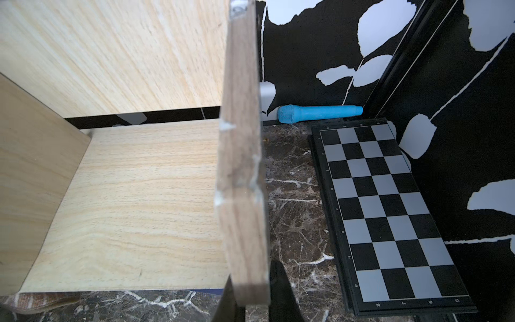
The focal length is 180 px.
You point straight at the chessboard at (397, 272) after moving 9.3 inches right and 7.6 inches down.
Counting only the direction the gripper points, the chessboard at (397, 272) is ahead of the jaw tips by 5.2 inches.
